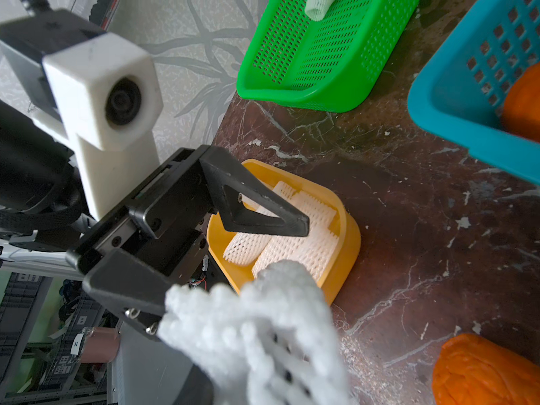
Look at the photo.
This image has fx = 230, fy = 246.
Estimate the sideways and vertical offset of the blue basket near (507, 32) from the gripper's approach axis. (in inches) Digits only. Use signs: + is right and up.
7.1, 4.6

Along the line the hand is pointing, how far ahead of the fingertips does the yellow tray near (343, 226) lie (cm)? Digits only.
12.7

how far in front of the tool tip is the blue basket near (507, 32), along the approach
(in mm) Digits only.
127

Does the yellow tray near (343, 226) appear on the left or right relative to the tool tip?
right

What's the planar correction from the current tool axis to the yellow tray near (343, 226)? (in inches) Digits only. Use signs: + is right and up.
3.8, -1.2

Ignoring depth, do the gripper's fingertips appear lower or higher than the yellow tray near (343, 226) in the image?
lower

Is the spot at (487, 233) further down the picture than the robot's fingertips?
no

